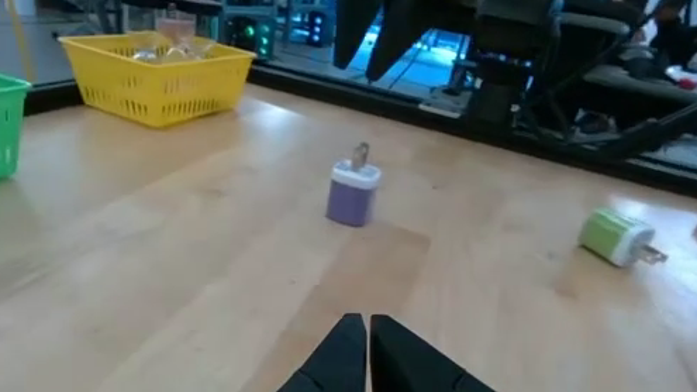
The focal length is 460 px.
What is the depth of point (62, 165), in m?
0.312
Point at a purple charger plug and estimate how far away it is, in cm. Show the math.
Location: (352, 192)
Edge pixels: (343, 223), (364, 142)
Span in the image = √((364 − 343)² + (223 − 142)²) = 84 px
Real span ≈ 5.6 cm
Depth = focal length × real span / span in the image = 460 × 5.6 / 84 = 30.7 cm
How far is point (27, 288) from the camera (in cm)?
20.1
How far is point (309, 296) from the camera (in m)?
0.230
